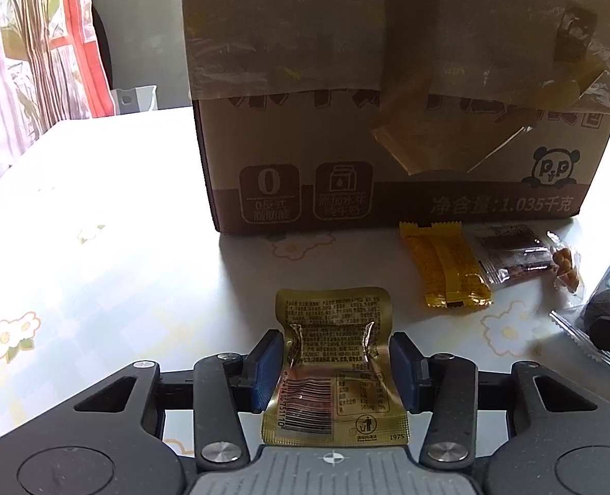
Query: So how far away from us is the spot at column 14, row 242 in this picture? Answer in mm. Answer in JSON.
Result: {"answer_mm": 255}
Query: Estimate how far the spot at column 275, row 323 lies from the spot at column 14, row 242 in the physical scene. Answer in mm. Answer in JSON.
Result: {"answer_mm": 240}
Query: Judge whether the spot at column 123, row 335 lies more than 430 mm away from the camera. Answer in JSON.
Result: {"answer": false}
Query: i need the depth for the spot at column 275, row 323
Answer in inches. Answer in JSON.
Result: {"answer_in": 7.9}
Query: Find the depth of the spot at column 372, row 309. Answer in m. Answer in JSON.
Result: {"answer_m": 0.158}
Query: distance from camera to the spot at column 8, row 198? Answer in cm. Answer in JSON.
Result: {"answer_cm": 31.0}
